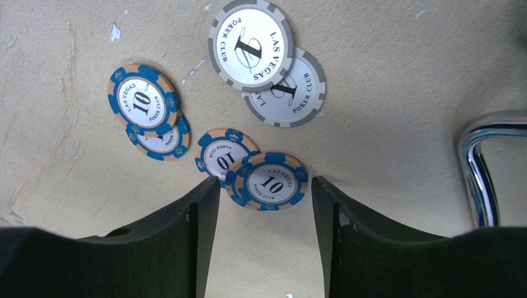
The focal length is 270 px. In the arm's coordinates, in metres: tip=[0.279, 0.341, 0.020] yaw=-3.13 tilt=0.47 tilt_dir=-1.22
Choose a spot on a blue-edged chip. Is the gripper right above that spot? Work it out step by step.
Blue-edged chip: pixel (142, 91)
Spot straight below the gripper: (266, 177)
Gap right in the picture: about -0.065 m
Gap up in the picture: about 0.047 m
Picture right, in the arm's axes = (cos(yaw), sin(yaw)) = (cos(-3.13), sin(-3.13)) = (-1.000, -0.012)
Picture up, in the arm's axes = (-sin(yaw), cos(yaw)) = (0.012, -1.000)
Move = gap right * picture right + gap up * picture up = -0.065 * (-1.000, -0.012) + 0.047 * (0.012, -1.000) = (0.066, -0.046) m
New position = tip + move = (0.279, 0.341) + (0.066, -0.046) = (0.345, 0.295) m
Length of the move = sqrt(0.066^2 + (-0.046)^2) = 0.080 m
Lined up (within 0.02 m)? 0.080 >= 0.02, so no
